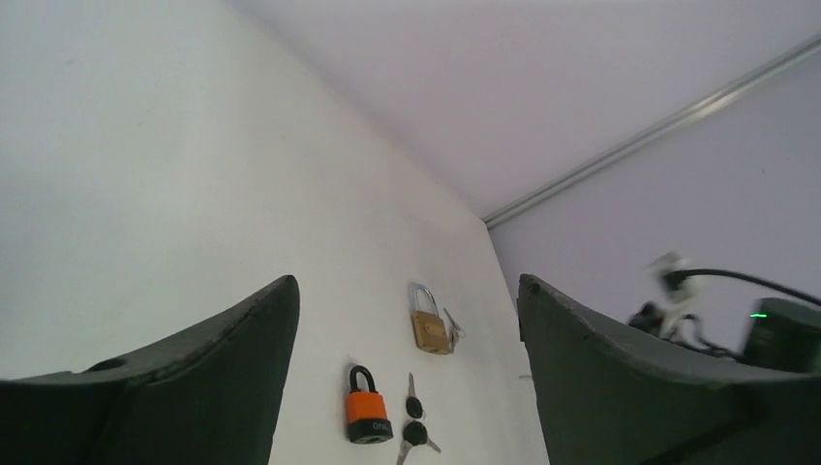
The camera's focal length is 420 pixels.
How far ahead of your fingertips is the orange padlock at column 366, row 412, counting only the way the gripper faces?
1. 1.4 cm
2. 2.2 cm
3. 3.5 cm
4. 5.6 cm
3. 3.5 cm

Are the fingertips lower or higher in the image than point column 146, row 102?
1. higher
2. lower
2. lower

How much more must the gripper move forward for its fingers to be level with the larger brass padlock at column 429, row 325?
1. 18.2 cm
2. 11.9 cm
1. 18.2 cm

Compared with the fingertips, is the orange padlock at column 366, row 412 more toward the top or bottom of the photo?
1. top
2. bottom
2. bottom

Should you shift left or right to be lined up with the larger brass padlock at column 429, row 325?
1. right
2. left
1. right

